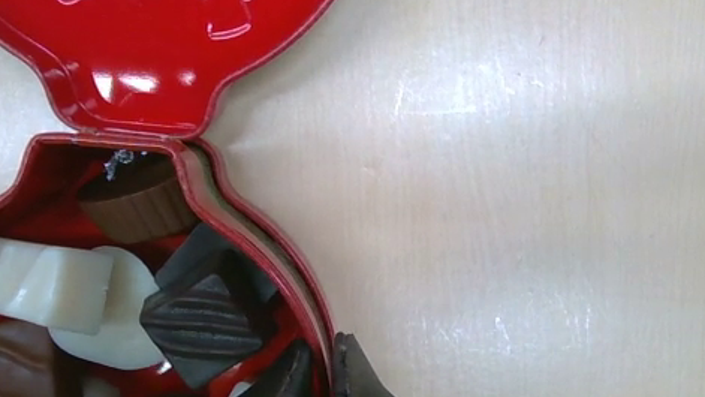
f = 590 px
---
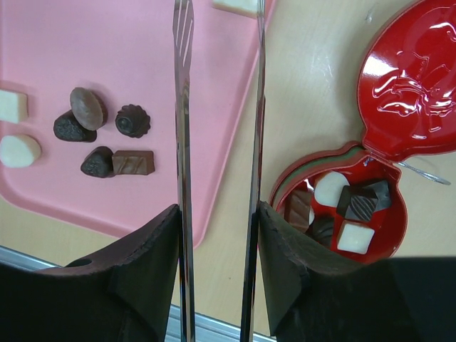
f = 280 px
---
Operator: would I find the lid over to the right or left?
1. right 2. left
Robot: 1
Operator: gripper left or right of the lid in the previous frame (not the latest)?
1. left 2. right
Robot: 2
